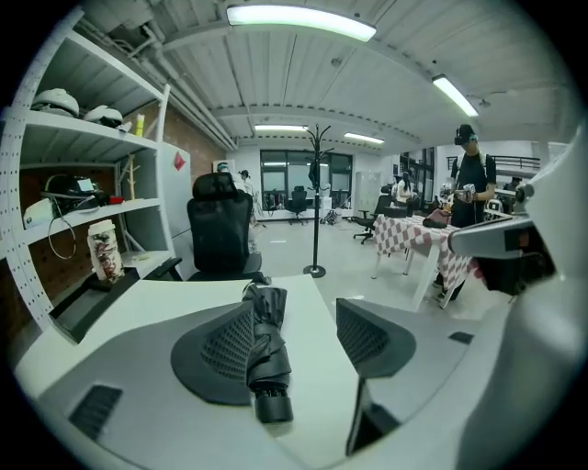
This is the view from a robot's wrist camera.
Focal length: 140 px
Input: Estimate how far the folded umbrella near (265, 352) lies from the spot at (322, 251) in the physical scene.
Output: around 230cm
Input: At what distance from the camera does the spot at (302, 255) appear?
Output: around 222cm
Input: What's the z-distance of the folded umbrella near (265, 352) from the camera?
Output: around 14cm
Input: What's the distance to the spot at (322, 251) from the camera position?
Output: around 238cm
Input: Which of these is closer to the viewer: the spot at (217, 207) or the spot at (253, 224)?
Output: the spot at (217, 207)
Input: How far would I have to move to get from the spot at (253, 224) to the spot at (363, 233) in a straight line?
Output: around 293cm
